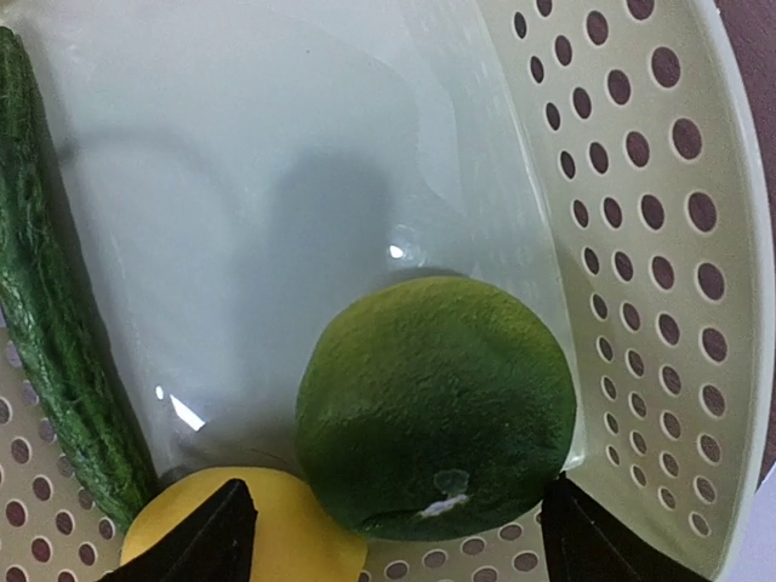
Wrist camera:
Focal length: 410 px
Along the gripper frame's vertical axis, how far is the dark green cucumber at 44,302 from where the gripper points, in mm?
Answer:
45 mm up
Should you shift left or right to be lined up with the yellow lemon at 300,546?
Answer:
Left
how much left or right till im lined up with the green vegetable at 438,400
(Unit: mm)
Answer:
7 mm right
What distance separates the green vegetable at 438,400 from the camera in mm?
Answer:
81 mm
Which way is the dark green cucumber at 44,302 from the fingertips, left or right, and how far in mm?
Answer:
109 mm left
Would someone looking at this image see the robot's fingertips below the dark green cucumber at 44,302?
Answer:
Yes
